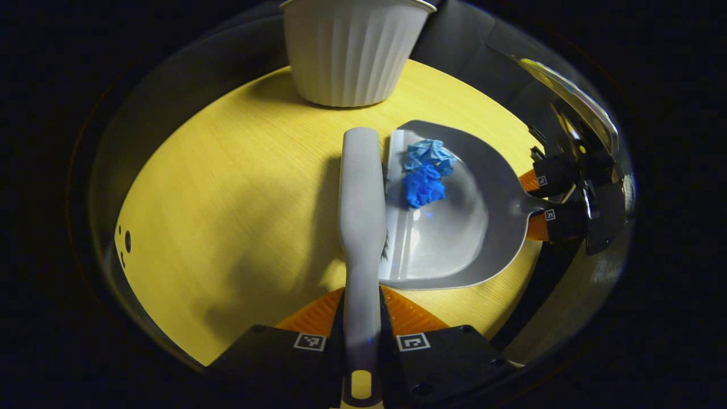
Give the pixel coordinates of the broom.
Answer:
(360,193)

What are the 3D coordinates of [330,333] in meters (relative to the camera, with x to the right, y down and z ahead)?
(-0.016, 0.074, 0.073)

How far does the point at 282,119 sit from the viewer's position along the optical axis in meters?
0.24

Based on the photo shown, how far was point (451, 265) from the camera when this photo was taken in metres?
0.20

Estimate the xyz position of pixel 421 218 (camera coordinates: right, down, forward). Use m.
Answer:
(0.072, 0.015, 0.212)

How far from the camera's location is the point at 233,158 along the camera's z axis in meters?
0.22

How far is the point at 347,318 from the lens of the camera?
84 mm

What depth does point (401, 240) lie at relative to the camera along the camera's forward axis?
0.649ft

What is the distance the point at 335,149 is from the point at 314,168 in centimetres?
4.3

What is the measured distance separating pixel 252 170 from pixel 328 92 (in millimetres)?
175

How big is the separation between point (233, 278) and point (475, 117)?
0.53 m

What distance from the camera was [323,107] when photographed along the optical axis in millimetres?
258

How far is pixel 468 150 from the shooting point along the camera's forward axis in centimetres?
22.1

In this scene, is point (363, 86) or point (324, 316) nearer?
point (324, 316)

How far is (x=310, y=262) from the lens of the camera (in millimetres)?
191

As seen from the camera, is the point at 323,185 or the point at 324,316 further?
the point at 323,185

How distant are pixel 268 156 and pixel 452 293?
321 millimetres
